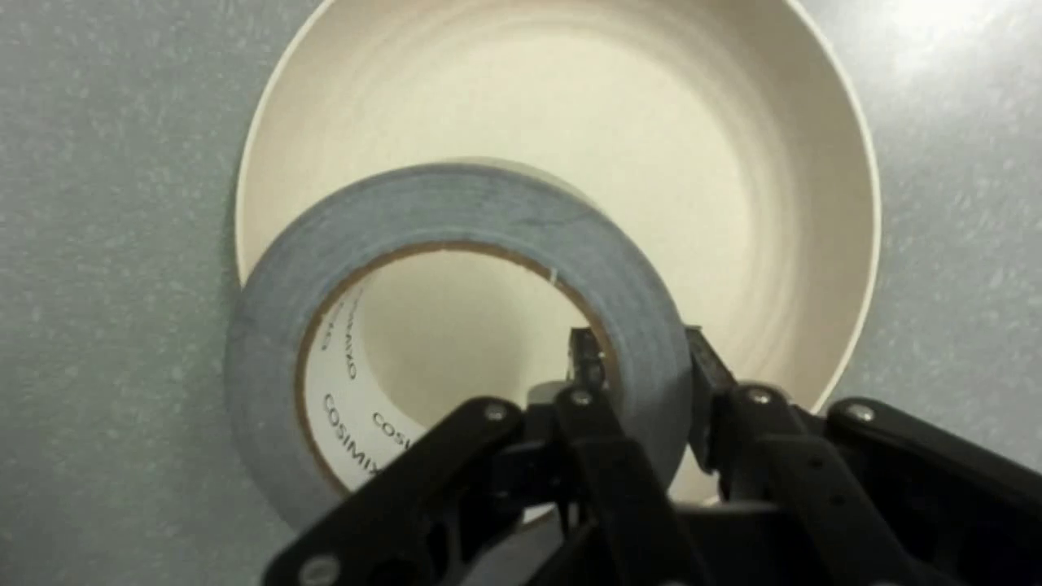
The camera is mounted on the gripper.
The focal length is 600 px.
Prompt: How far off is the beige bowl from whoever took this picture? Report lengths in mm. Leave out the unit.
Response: 246

